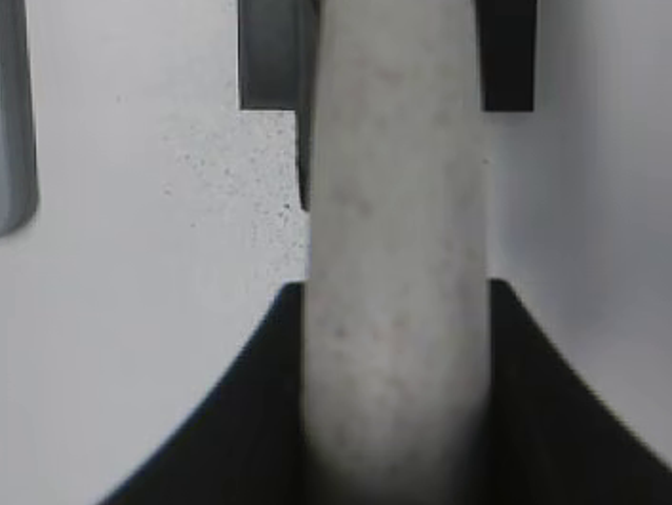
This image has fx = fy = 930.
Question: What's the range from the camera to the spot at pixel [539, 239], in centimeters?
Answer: Approximately 25.6 centimeters

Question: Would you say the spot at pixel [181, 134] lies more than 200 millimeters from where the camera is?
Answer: Yep

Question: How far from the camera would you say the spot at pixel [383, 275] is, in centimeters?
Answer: Approximately 7.7 centimeters

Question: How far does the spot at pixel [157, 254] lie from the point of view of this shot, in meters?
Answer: Approximately 0.265 meters

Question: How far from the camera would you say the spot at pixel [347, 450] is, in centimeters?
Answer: Approximately 8.1 centimeters

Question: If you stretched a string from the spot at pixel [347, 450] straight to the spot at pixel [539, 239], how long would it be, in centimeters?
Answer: Approximately 18.5 centimeters

